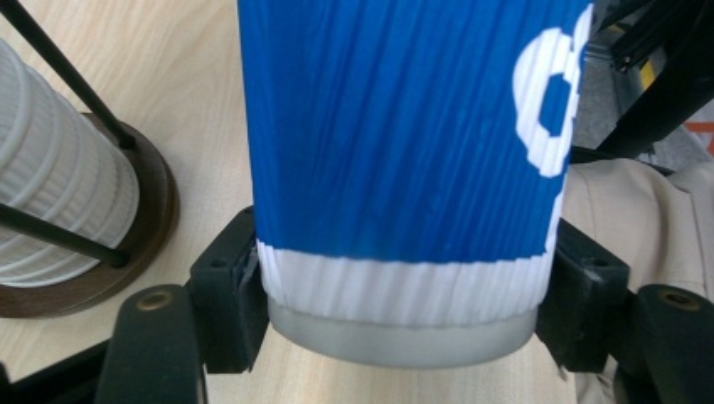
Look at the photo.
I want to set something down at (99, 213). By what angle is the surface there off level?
about 89°

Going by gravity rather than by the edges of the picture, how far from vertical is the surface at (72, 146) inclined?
about 2°

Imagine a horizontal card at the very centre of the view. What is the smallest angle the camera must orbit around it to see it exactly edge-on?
about 67°

